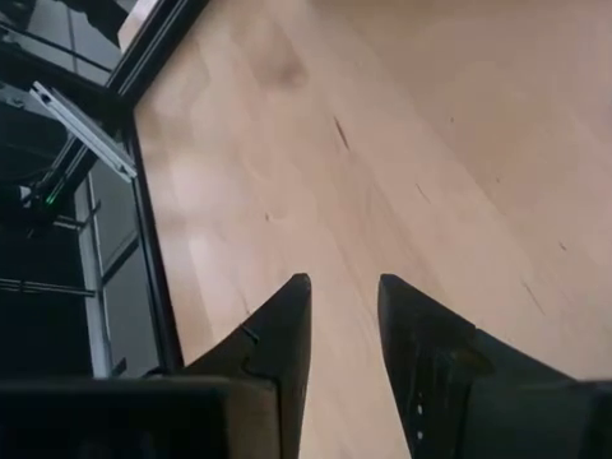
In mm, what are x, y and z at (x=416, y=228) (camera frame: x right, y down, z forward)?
(65, 0, 244)

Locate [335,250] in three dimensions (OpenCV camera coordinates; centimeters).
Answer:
(2.0, 1.4, 27.9)

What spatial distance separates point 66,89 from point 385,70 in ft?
1.315

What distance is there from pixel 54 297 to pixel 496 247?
2.500 m

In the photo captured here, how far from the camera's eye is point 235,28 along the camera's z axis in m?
0.423

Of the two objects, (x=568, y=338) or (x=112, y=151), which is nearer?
(x=568, y=338)

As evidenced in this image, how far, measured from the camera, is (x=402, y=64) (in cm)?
27.6

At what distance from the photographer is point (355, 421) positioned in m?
0.242

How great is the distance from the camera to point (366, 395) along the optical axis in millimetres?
241

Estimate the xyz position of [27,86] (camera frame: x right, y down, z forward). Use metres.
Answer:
(-0.314, -0.162, 0.467)

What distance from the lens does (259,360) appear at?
2.48 inches

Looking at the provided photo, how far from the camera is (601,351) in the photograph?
175 mm

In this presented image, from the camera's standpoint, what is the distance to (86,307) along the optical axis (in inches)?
90.51

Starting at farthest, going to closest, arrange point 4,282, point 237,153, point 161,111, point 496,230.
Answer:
point 4,282 → point 161,111 → point 237,153 → point 496,230

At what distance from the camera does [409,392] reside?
0.087 meters

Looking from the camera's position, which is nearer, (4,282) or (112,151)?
(112,151)

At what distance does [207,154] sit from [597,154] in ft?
1.047

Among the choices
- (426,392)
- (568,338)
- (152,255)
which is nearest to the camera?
(426,392)

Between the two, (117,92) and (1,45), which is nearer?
(1,45)

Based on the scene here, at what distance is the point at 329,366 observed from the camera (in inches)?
10.30

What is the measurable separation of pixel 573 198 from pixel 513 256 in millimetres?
38

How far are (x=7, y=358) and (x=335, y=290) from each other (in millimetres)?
2234

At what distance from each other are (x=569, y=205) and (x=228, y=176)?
0.268 metres
